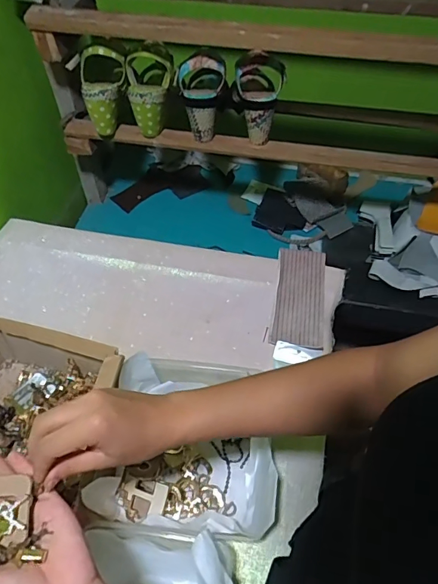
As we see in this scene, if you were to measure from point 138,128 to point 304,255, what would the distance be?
387 mm

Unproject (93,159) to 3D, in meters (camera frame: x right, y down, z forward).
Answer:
(-0.319, -0.337, 1.105)

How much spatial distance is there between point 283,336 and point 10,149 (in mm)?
613

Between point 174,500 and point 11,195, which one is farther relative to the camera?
point 11,195

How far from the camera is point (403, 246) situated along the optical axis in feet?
2.98

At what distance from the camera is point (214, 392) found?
401mm

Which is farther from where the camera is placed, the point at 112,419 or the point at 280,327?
the point at 280,327

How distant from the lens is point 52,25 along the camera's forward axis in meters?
0.67

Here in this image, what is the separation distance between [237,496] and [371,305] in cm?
48.8

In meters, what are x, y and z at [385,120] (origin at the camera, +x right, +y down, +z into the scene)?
(0.344, -0.354, 0.888)

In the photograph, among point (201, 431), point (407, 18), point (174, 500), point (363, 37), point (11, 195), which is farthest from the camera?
point (11, 195)

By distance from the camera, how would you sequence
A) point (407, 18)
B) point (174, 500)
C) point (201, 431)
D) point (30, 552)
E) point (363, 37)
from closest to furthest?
point (30, 552)
point (201, 431)
point (174, 500)
point (363, 37)
point (407, 18)

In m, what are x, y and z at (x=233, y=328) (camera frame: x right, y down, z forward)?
(0.022, 0.058, 0.696)

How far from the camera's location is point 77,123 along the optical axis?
839 mm

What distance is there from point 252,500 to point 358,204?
73.0 centimetres

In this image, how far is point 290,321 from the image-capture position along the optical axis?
693mm

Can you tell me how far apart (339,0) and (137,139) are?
43.0 cm

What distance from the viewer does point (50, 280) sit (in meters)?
0.73

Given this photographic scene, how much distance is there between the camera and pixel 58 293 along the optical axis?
2.374 feet

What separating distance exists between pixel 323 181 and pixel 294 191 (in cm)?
8.2

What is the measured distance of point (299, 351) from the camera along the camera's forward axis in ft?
2.15

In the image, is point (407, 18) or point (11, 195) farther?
point (11, 195)

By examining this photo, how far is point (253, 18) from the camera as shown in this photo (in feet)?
2.65
